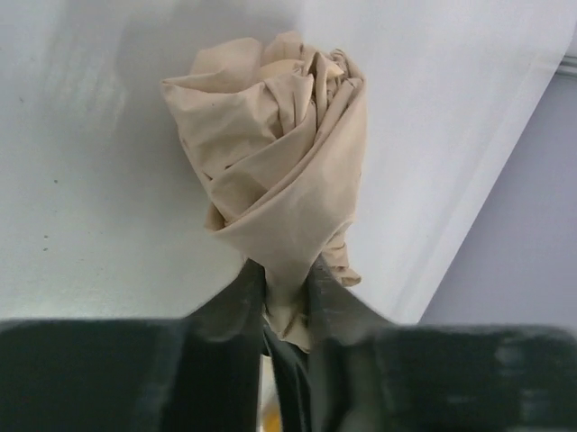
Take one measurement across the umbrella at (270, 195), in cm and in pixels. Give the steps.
Actual span ≈ 5.5 cm
Edge pixels: (207, 216), (361, 165)
Apparent span = √((361 - 207)² + (216 - 165)²) = 162 px
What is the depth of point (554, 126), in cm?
71.8
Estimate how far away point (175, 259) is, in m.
0.137
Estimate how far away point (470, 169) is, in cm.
46.0
